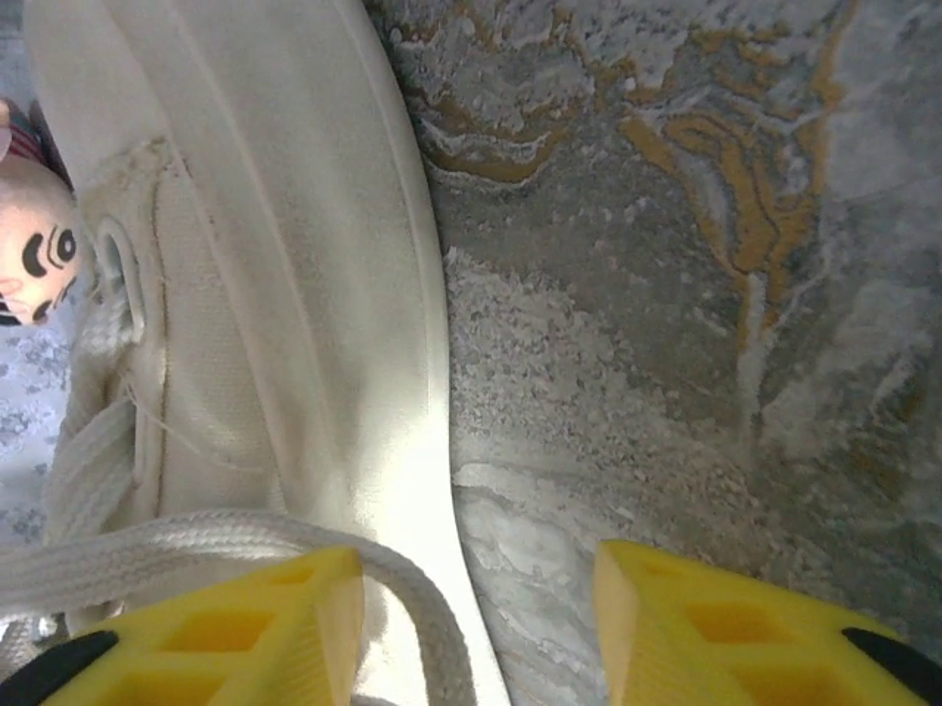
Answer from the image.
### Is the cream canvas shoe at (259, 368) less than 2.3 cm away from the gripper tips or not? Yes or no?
No.

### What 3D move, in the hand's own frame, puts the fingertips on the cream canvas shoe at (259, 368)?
Left: 3.8 cm, up: 2.7 cm, forward: 1.9 cm.

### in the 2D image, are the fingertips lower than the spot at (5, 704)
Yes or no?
No.

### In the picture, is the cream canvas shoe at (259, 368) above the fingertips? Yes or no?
Yes.

